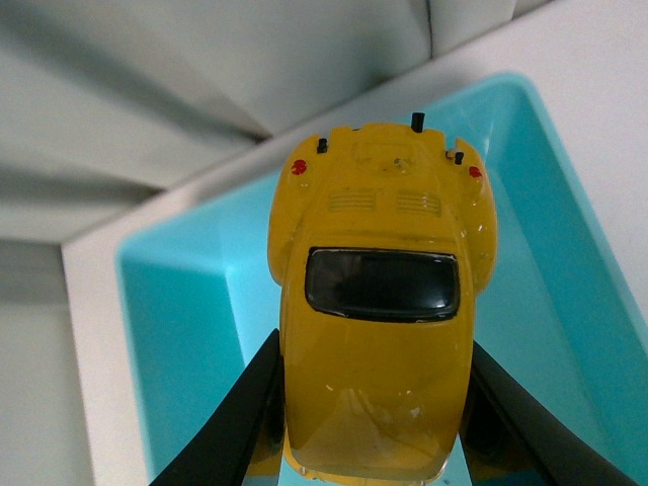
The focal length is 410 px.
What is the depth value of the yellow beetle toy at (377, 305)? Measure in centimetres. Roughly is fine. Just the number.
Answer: 7
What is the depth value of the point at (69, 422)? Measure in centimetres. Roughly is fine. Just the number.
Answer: 35
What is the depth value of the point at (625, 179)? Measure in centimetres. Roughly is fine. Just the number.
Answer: 25
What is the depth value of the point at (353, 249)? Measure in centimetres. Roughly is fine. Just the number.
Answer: 7
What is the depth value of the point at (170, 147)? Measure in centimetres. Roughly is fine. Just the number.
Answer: 27
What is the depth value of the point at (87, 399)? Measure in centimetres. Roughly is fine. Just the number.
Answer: 36
